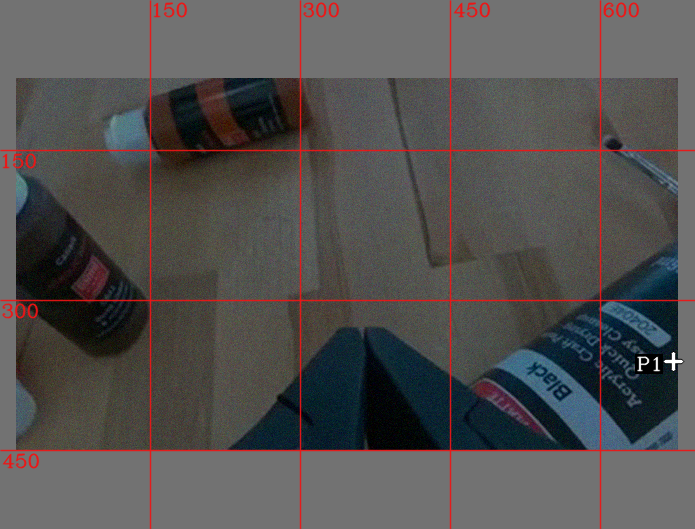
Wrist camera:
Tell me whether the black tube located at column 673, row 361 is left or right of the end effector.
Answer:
right
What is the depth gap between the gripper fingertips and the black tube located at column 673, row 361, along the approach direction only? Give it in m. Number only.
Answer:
0.020
